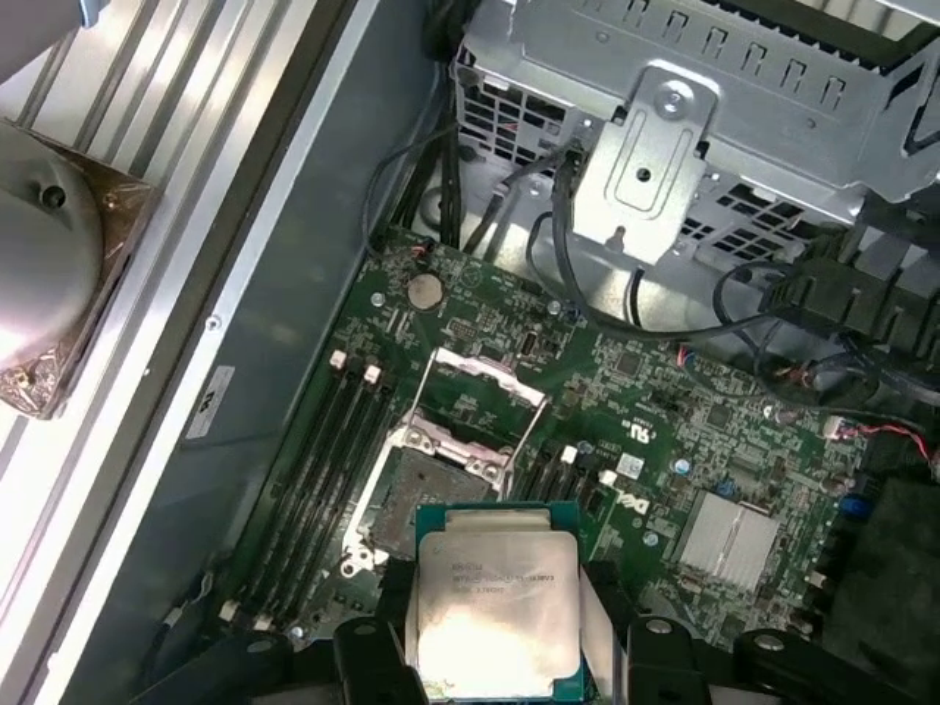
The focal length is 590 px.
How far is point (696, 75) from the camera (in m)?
0.257
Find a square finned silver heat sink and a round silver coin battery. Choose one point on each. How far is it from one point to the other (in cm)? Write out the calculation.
Square finned silver heat sink: at (730, 539), depth ≈ 31.5 cm
Round silver coin battery: at (426, 291), depth ≈ 32.8 cm
Difference in the image plane ≈ 21.5 cm
Depth difference = 32.8 - 31.5 = 1.3 cm
Distance = sqrt(difference in the image plane^2 + depth difference^2) = sqrt(21.5^2 + 1.3^2) = 21.5 cm
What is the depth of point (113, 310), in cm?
36.1
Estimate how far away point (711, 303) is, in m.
0.347
